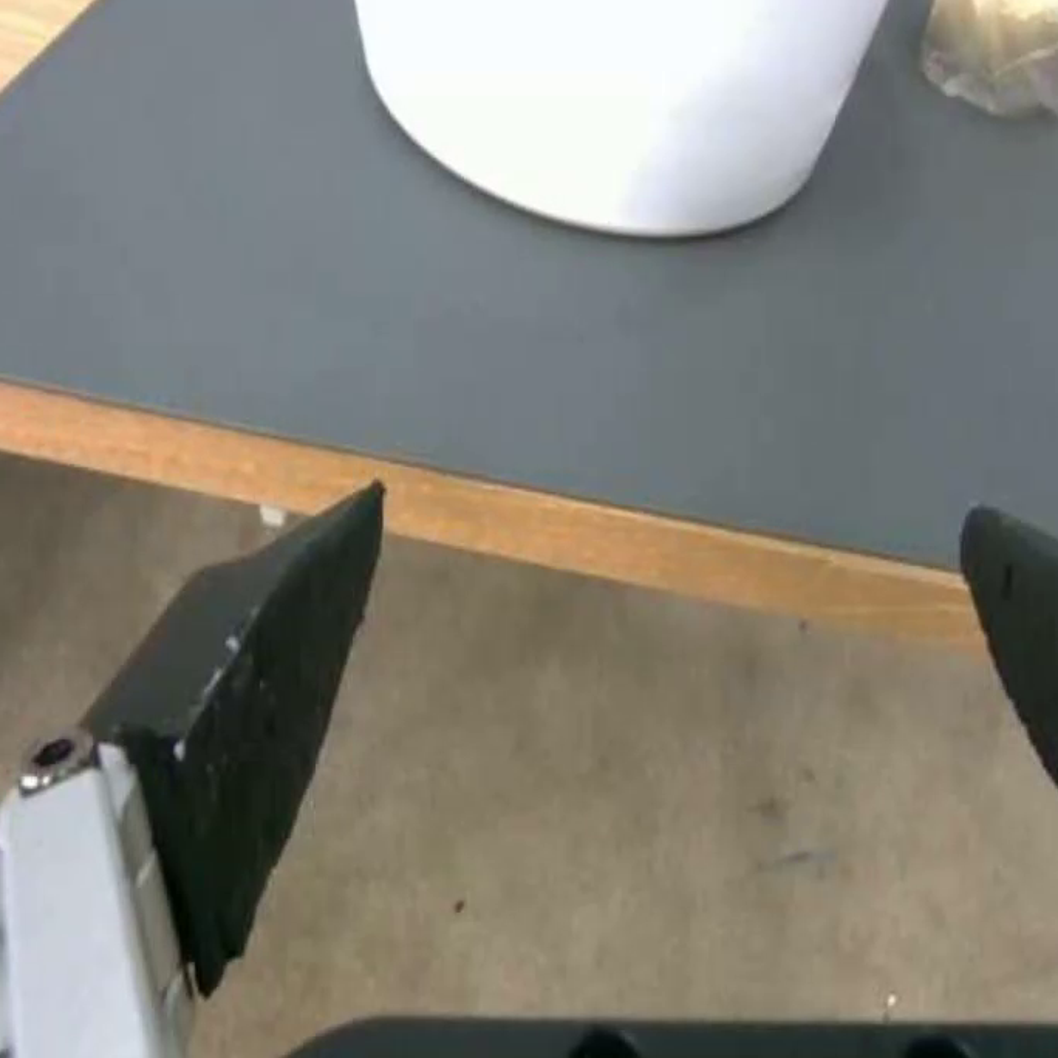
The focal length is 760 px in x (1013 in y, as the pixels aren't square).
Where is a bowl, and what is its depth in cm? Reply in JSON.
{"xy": [628, 99], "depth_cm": 22.3}
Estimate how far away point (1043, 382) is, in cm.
26.0
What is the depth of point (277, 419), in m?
0.194
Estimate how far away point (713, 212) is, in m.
0.260
